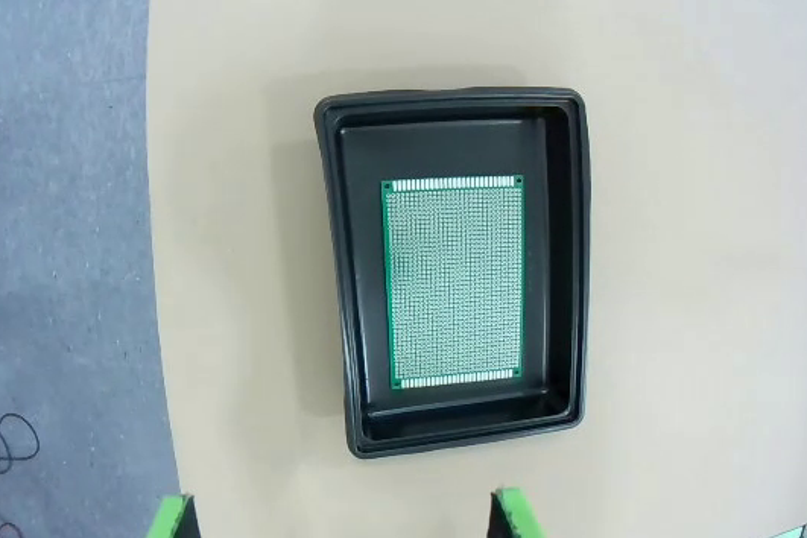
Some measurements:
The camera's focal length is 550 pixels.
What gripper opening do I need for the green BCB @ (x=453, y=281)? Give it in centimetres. Close to 8.0cm.
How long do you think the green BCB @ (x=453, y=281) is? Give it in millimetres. It's about 119mm long.
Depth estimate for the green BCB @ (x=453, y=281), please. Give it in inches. The camera is 11.8in from the green BCB @ (x=453, y=281).
